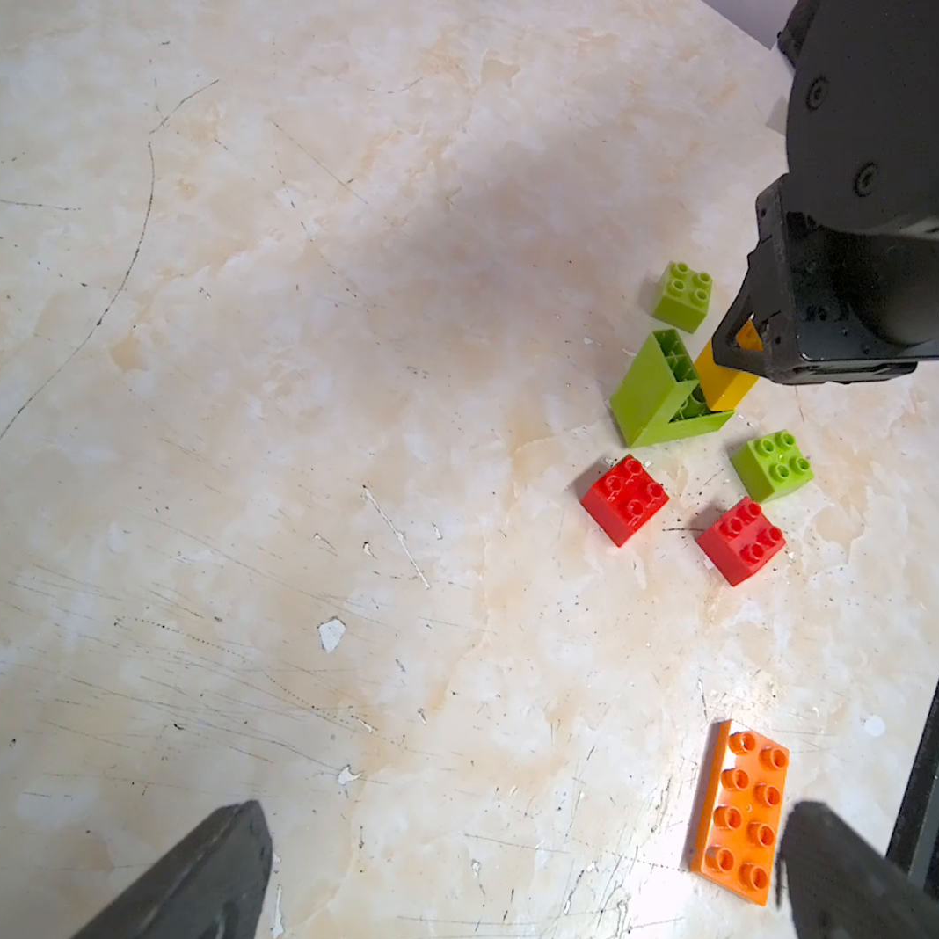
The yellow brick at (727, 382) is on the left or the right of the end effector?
right
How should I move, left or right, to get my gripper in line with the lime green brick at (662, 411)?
right
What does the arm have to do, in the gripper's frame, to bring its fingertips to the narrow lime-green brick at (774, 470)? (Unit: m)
0.147 meters to the right, 0.045 meters down, 0.241 meters forward
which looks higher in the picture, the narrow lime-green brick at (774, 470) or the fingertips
the narrow lime-green brick at (774, 470)
